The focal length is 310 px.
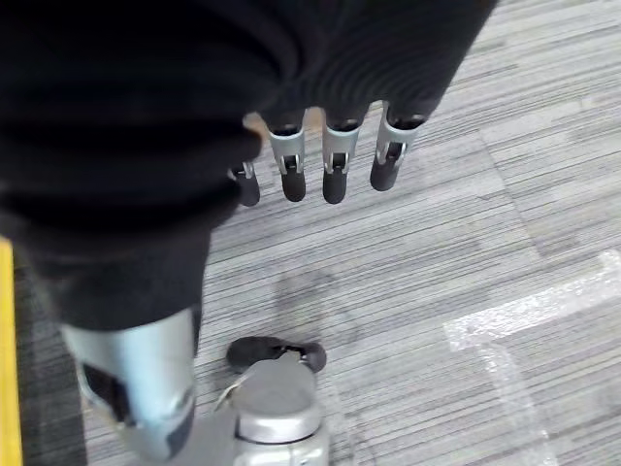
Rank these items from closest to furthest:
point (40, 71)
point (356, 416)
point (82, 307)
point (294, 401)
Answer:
point (40, 71)
point (82, 307)
point (294, 401)
point (356, 416)

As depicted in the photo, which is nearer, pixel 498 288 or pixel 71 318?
pixel 71 318

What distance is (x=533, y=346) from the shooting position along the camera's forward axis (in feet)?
1.664

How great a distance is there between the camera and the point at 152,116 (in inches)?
2.05

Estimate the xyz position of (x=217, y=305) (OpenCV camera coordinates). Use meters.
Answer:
(-0.143, 0.104, 0.562)

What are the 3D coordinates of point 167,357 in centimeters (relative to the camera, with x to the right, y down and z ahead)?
(-3.3, 2.8, 7.9)

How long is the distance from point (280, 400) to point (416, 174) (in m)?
0.486

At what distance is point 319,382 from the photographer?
52.6 cm

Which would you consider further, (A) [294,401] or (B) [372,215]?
(B) [372,215]

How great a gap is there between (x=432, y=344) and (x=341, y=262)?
0.677ft

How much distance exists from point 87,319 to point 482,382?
59.4cm

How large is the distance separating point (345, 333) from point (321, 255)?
0.145 m

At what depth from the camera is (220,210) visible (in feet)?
0.235

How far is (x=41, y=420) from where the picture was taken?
20.84 inches

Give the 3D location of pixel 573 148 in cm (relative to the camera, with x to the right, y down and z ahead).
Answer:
(52.2, -18.9, 56.7)

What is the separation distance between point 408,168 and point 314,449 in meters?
0.509

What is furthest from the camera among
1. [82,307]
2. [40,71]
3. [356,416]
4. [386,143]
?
[356,416]

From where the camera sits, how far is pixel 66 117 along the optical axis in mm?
48

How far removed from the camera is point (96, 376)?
7.6 centimetres

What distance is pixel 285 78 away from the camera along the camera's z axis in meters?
0.068

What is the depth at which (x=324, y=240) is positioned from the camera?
0.573 m

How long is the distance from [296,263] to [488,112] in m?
0.479

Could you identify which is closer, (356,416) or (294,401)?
(294,401)
